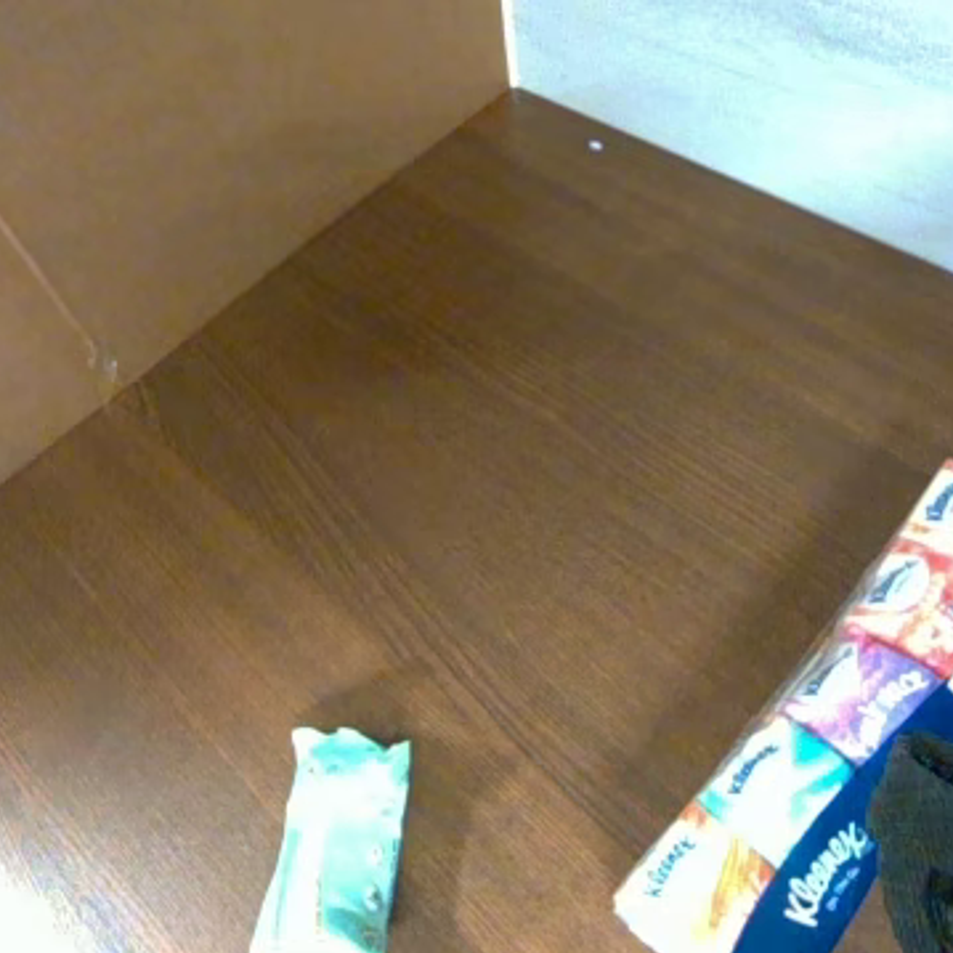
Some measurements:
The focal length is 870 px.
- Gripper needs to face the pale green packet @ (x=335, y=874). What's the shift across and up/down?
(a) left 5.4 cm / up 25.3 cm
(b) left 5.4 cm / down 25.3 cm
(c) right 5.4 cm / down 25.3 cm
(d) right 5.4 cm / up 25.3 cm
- b
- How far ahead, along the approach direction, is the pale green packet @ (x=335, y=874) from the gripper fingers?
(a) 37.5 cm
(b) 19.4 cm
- b
